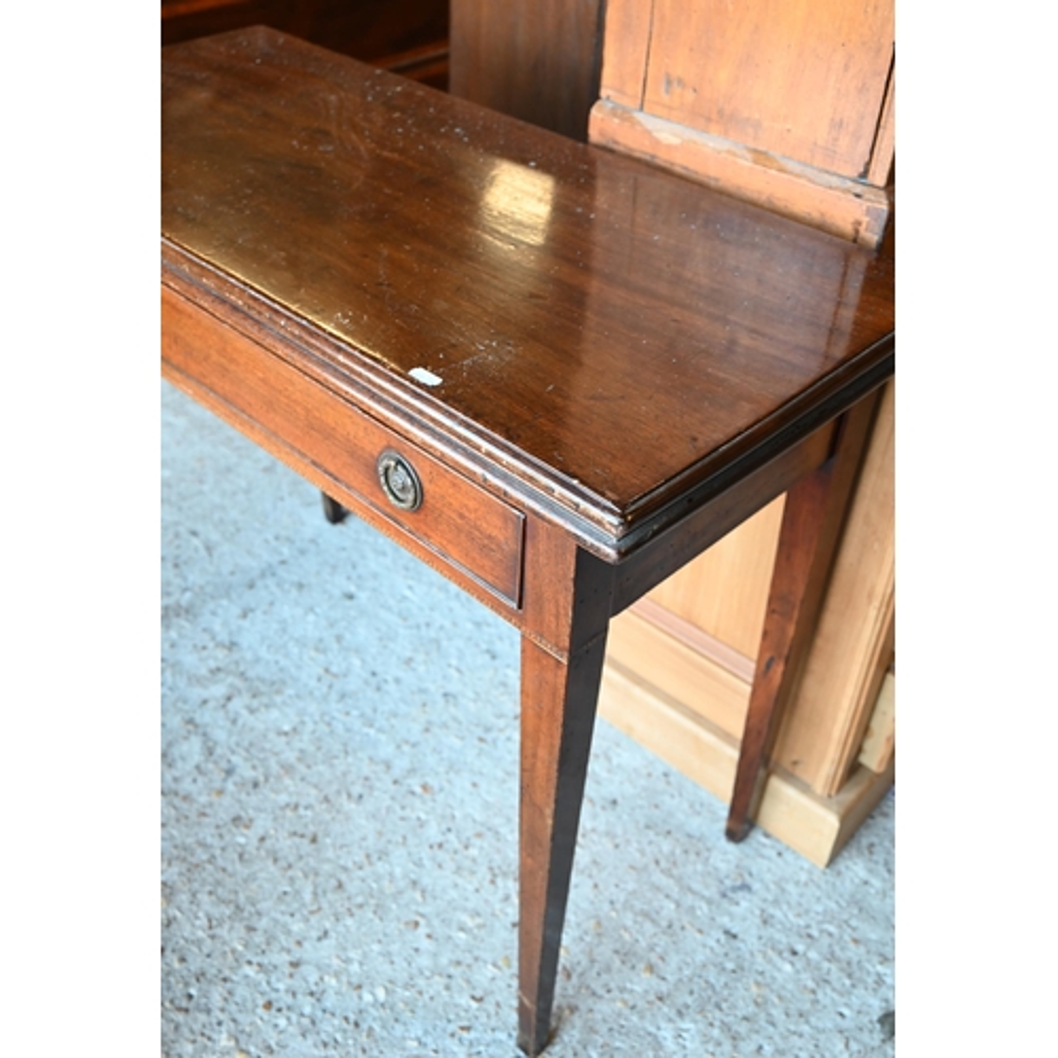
Which has more distance from the camera: the drawer front or the table leg at pixel [794, 606]?
The table leg lies farther out.
